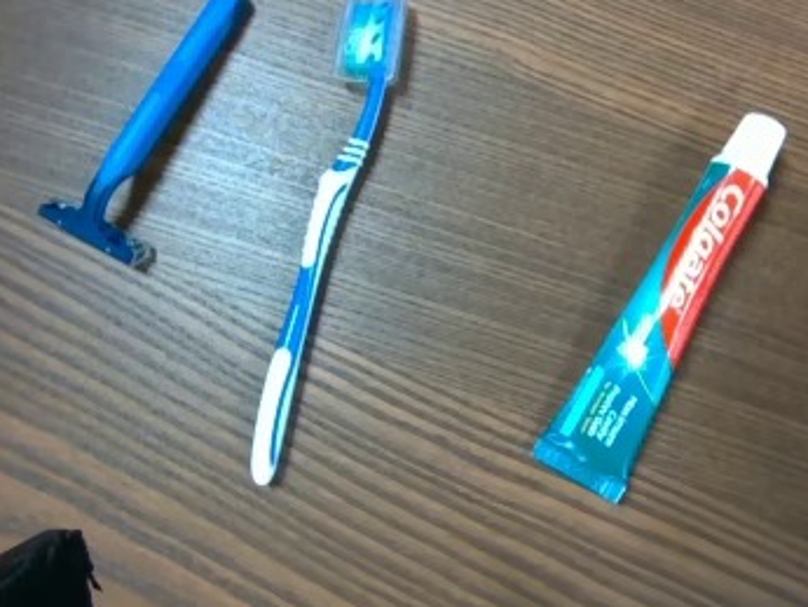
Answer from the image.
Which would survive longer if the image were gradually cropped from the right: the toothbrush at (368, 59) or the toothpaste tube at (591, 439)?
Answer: The toothbrush
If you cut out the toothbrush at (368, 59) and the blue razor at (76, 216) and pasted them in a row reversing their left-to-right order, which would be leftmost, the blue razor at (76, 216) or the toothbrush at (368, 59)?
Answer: The toothbrush
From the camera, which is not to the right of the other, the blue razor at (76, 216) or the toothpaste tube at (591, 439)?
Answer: The blue razor
